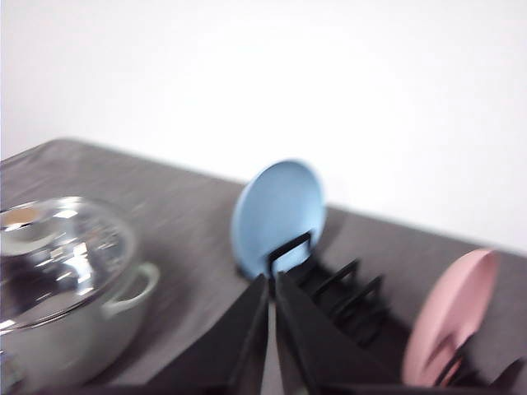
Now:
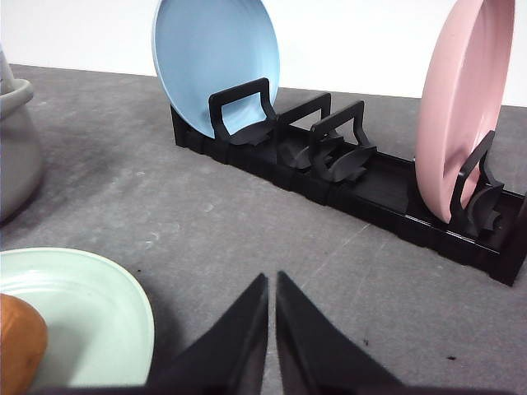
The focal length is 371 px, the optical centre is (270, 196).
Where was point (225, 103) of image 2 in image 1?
[278, 256]
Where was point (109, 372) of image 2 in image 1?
out of view
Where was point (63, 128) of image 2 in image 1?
[156, 242]
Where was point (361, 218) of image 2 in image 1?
hidden
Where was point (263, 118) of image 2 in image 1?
[306, 259]
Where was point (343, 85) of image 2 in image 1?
[379, 212]
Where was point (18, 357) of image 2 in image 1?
out of view
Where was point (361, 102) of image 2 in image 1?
[381, 280]
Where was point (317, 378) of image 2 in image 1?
on the gripper
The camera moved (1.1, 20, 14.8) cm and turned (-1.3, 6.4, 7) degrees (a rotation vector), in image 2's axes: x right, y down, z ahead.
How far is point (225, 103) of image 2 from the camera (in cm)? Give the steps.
Match in image 1: (278, 256)
Lens distortion: small
With the camera's turn undone = (278, 256) rotated by (1.3, -6.4, -7) degrees = (243, 249)
Parallax in y = 249 − 103 = 146 px
Pixels from centre = 249 − 196 = 53 px
Depth = (focal length × move down − pixels from centre × move ahead) / parallax = (371 × 20 − 53 × 14.8) / 146 = (7420 − 784.4) / 146 = 6635.6 / 146 = 45.4 cm
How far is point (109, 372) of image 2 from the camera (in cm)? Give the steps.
Match in image 1: out of view, so can't triangulate
Depth ≈ 21.9 cm
